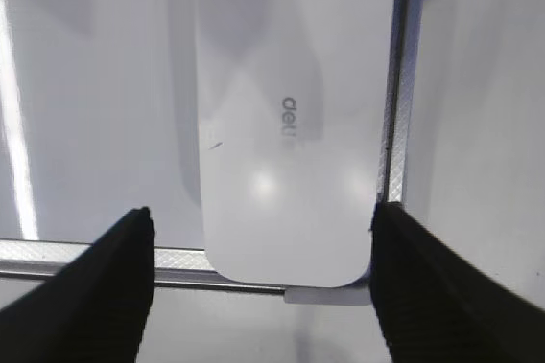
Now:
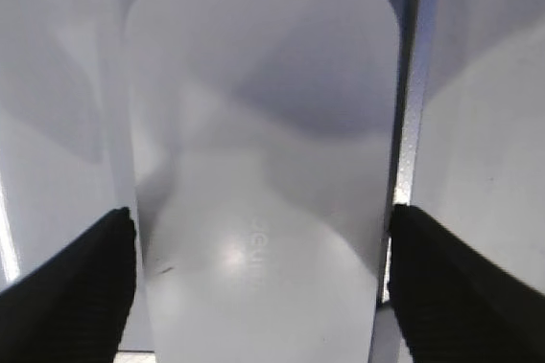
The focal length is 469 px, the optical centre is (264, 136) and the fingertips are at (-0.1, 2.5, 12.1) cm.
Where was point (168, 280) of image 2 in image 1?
[217, 154]
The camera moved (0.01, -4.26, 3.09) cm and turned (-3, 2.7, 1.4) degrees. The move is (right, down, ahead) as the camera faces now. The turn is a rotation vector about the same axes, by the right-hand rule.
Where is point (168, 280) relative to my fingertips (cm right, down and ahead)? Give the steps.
Same point in image 1: (217, 154)
Lens distortion: small
With the camera's turn undone = (217, 154) rotated by (3, -2.7, -1.4) degrees = (195, 131)
Shift in y = 131 - 280 = -149 px
Pixels from centre = 131 - 136 = -5 px
Depth = (focal length * move down - pixels from centre * move ahead) / shift = (469 * (-4.26) - (-5) * 3.09) / (-149) = (-1997.94 - (-15.45)) / (-149) = -1982.49 / (-149) = 13.3 cm
Right of the camera = (x - centre x) * depth / focal length = (168 - 264) * 13.3 / 469 = -2.7 cm
Down from the camera = (y - centre y) * depth / focal length = (280 - 136) * 13.3 / 469 = 4.1 cm
Offset = (right, down, depth) - fingertips = (-2.7, 4.1, 13.3) - (-0.1, 2.5, 12.1) = (-2.6, 1.6, 1.2) cm
If I closed now, would that point be between the fingertips? no
